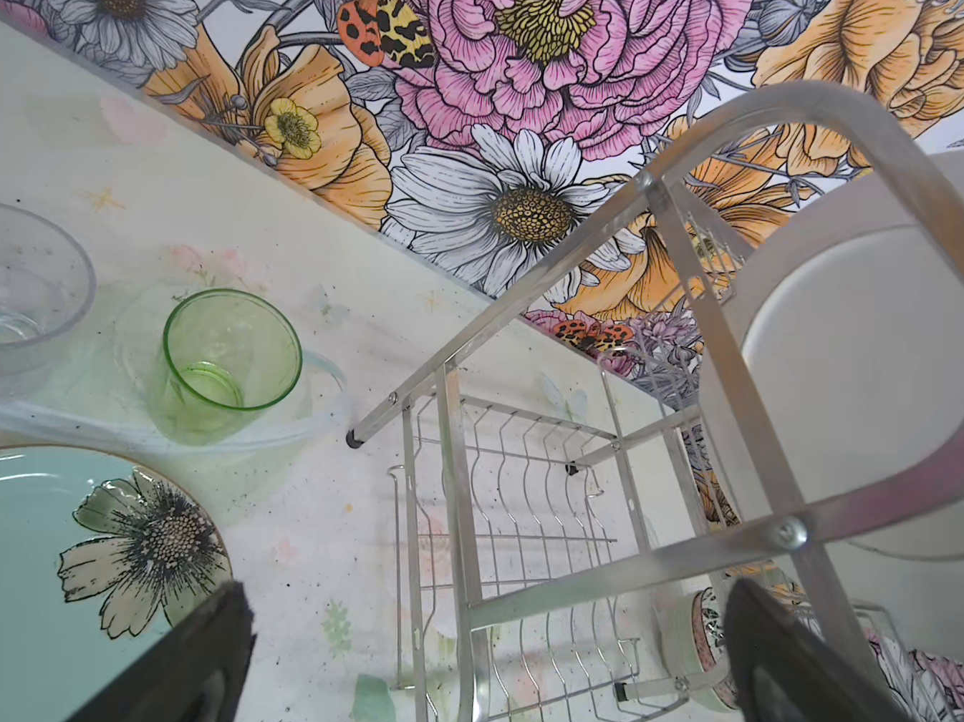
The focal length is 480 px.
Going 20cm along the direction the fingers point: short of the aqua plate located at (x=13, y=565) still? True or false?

false

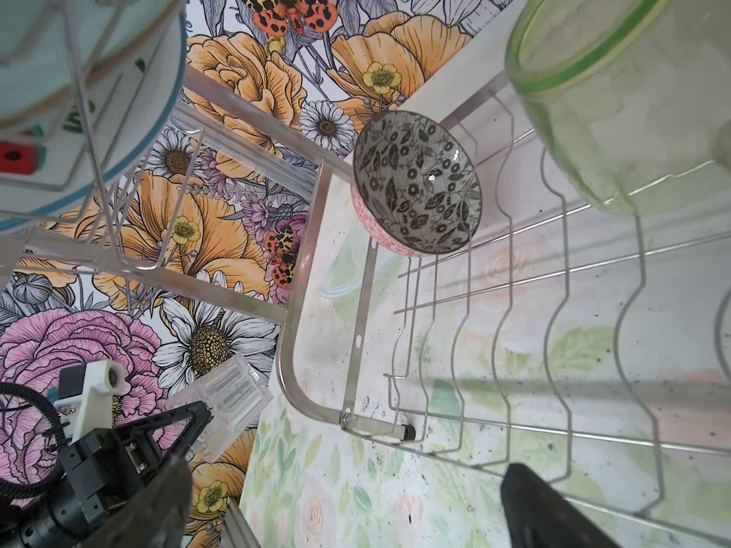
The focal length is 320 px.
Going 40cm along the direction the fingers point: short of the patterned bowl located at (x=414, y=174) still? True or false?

false

